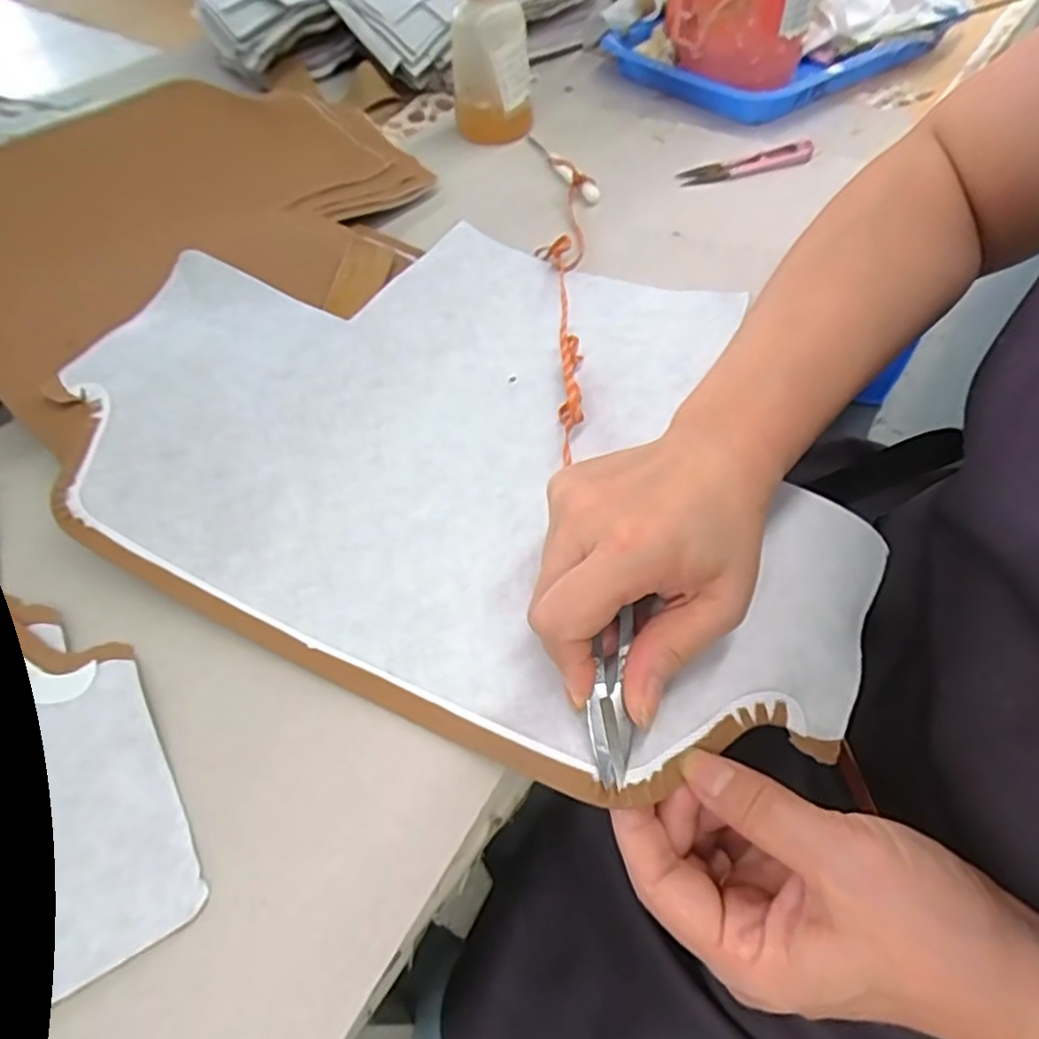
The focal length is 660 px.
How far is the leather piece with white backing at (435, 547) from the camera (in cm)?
34.1
